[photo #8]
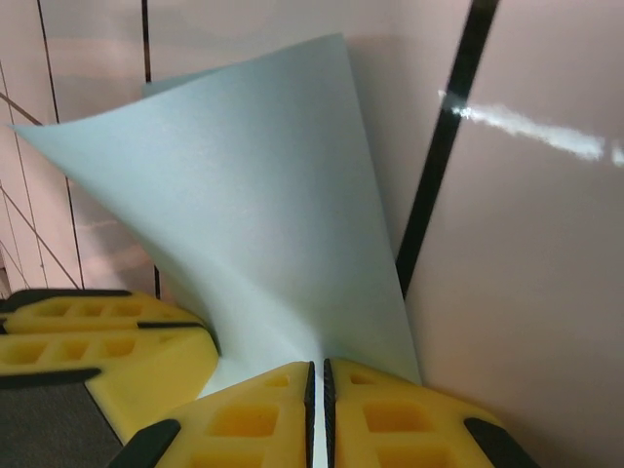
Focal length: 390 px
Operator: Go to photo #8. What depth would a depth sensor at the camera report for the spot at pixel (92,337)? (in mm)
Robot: ~116 millimetres
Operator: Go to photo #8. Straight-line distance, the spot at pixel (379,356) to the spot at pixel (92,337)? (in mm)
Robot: ~88 millimetres
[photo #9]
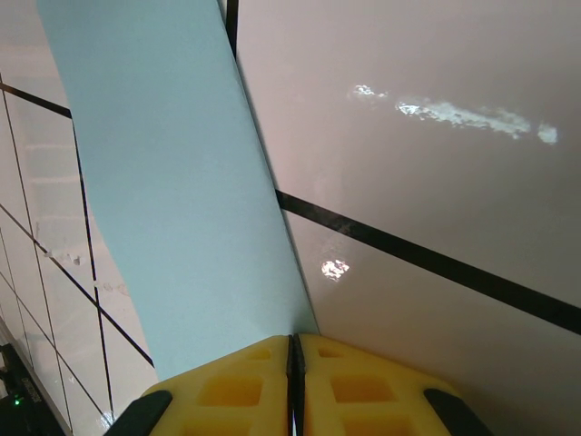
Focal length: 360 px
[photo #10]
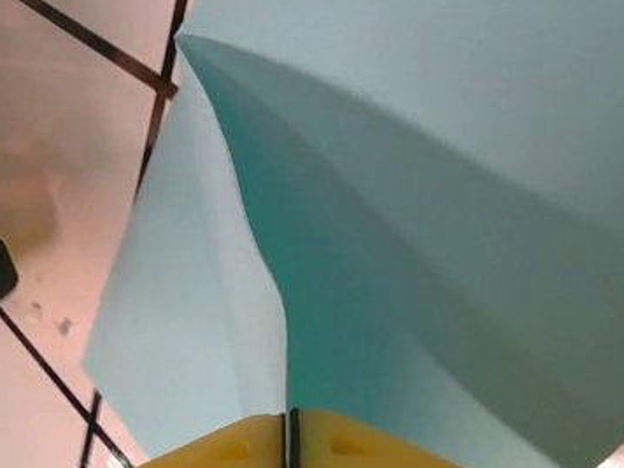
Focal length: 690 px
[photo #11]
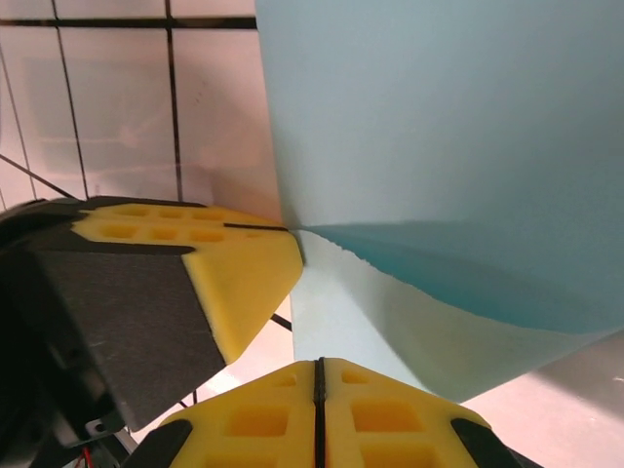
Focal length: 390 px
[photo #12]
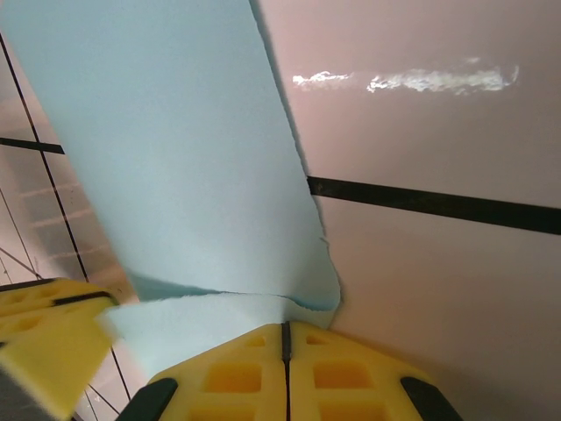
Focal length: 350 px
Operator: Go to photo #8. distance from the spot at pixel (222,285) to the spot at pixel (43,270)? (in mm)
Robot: ~287 millimetres
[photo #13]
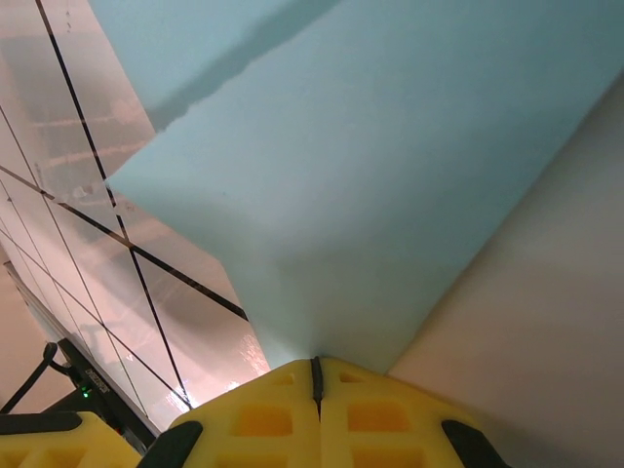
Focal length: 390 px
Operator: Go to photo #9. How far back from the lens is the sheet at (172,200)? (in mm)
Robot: ~117 millimetres
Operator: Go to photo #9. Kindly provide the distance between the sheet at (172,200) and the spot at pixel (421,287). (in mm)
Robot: ~83 millimetres
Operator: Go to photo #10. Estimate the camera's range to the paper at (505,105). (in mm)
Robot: ~100 millimetres
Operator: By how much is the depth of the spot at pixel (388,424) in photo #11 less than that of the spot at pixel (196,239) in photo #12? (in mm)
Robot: 34 millimetres
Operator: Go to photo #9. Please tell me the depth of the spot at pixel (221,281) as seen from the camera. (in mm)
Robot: ~110 millimetres
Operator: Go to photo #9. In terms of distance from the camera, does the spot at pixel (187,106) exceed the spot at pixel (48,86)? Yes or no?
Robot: no
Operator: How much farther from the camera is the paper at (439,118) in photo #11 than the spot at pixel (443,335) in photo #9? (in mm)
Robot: 22 millimetres
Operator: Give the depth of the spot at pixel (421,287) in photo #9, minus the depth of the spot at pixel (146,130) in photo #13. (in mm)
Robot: -33 millimetres
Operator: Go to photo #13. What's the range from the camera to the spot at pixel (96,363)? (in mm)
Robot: ~383 millimetres
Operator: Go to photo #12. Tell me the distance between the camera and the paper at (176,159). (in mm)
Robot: ~97 millimetres
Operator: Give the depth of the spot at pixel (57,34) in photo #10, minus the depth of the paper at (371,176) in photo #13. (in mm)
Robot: 110 millimetres
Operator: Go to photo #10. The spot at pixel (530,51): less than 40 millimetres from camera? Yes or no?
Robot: no
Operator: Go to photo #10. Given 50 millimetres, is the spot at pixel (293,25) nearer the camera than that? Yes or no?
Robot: no
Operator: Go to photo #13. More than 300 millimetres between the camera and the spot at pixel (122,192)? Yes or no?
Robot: no
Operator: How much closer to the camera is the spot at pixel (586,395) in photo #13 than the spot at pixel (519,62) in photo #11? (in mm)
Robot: 23 millimetres
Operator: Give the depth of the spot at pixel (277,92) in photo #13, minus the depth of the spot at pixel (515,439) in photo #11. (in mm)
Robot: -35 millimetres
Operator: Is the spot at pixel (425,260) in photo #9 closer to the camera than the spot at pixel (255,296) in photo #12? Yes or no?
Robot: yes
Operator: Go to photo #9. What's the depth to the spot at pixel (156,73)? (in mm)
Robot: ~105 millimetres
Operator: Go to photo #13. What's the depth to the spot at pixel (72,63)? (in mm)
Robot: ~111 millimetres
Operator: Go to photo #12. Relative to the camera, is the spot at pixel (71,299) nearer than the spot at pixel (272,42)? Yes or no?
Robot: no
